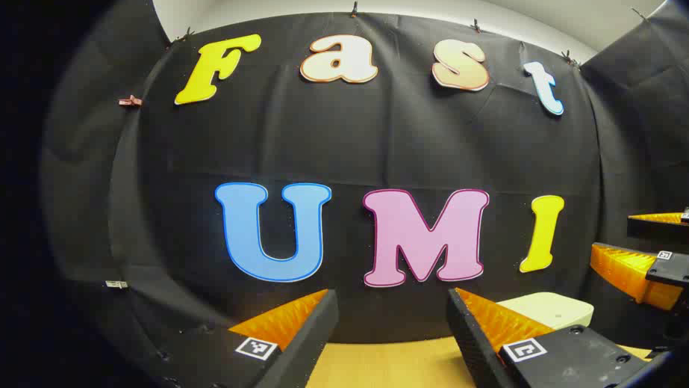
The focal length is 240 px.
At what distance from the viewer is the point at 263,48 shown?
0.649 meters

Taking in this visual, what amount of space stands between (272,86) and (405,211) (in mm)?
566

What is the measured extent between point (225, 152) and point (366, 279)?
568 millimetres

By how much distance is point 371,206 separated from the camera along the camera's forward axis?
608mm

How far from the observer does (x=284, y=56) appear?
0.639m

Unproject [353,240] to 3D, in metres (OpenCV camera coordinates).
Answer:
(0.021, 0.137, 0.611)

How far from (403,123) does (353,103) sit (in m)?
0.153

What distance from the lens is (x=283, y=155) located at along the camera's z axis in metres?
0.618

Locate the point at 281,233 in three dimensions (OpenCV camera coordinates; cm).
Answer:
(-16.9, 11.8, 61.4)

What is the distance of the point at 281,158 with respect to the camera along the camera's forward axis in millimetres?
618

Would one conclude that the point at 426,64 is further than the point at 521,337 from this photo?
Yes

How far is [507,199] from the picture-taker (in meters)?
0.594

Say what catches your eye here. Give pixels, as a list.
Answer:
- bin (552, 309)

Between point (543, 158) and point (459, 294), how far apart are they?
2.521 ft

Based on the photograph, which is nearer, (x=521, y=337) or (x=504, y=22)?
(x=521, y=337)

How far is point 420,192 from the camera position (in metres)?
0.607

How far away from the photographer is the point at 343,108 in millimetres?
618
